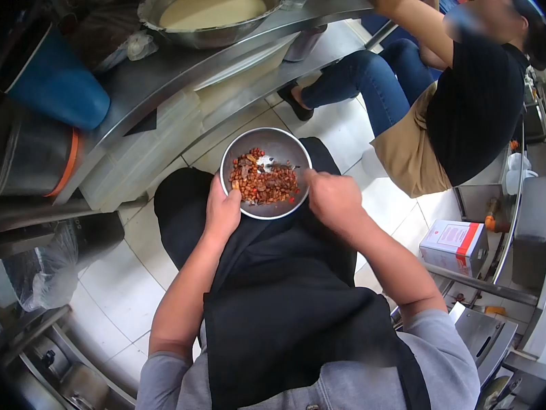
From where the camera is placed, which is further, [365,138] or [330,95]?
[365,138]

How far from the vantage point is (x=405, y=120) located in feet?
1.427

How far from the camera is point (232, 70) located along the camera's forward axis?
1.196 feet

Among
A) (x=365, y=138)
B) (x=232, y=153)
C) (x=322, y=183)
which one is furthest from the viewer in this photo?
(x=365, y=138)

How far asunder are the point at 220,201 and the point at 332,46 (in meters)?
0.755

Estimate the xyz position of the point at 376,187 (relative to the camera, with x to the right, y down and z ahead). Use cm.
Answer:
(46.8, -7.9, 86.9)

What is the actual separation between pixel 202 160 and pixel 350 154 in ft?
2.015

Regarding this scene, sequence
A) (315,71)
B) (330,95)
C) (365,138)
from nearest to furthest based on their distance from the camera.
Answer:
(330,95)
(315,71)
(365,138)

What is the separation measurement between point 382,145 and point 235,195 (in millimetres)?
427

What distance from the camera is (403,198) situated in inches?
35.62

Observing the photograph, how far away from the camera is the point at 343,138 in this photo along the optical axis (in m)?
0.848

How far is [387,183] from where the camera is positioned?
870mm

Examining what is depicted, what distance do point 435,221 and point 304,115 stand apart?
100.4 centimetres

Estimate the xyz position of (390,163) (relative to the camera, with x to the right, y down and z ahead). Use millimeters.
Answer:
(334, -117, 523)

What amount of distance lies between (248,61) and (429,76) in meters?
0.576

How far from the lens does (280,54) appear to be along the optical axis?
20.23 inches

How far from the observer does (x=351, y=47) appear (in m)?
0.648

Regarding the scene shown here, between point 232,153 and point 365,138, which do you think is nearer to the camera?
point 232,153

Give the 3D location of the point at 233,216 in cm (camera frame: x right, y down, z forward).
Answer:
(-7.2, 2.1, 37.9)

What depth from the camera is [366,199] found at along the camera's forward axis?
0.883m

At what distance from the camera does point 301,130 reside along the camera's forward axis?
0.821 meters

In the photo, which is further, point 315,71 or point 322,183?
point 315,71

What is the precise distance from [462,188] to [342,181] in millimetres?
1321
